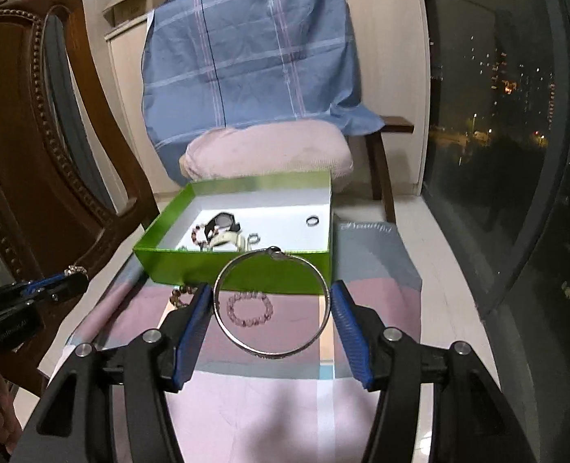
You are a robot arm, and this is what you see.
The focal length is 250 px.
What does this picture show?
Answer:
A black gripper holds a thin metal hoop over a cloth-covered surface, where an open box with a few accessories in it sits in front of a cushion and a draped cloth, beside a dark window.
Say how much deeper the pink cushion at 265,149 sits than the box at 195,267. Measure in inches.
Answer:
It's 8.6 inches deeper.
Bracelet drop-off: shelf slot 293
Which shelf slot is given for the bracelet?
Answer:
Slot 293
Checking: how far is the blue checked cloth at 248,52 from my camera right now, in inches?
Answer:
Estimated at 32.8 inches.
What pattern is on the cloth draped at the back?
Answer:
It has pale lines that cross to form a checked pattern.
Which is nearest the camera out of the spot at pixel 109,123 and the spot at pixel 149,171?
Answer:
the spot at pixel 109,123
